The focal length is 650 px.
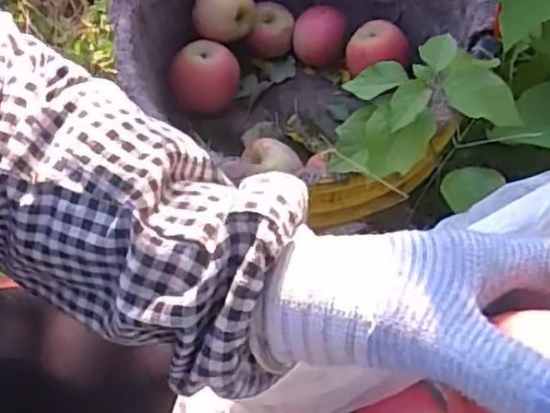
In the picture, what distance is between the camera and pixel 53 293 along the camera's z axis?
32.0cm

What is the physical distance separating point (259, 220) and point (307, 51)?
0.601 m

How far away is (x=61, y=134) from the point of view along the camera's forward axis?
295 mm

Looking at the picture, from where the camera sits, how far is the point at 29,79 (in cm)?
30.3

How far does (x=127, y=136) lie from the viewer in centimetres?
29.5

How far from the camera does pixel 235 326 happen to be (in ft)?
0.802

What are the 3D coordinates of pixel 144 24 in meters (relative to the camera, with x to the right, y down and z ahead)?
(-0.143, -0.199, 0.687)

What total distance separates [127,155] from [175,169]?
2.3 cm

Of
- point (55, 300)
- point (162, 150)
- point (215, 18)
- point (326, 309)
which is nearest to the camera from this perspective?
point (326, 309)

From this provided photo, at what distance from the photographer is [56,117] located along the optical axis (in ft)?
0.972

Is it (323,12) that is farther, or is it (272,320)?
(323,12)

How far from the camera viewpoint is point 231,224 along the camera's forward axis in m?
0.247

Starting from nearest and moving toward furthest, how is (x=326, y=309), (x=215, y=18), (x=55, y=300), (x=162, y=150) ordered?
(x=326, y=309) < (x=162, y=150) < (x=55, y=300) < (x=215, y=18)

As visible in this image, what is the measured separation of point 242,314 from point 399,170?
28.1cm

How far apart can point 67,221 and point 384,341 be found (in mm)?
146

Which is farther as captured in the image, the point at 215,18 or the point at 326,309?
the point at 215,18

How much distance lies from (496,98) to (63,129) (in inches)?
12.62

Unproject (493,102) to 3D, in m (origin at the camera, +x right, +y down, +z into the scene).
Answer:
(0.158, -0.077, 0.479)

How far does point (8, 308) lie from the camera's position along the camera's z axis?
0.419 meters

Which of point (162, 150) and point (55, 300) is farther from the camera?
point (55, 300)

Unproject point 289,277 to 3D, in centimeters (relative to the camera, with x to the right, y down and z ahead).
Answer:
(0.5, 2.7, 25.2)

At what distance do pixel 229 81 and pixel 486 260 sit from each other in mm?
563

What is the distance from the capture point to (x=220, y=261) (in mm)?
245
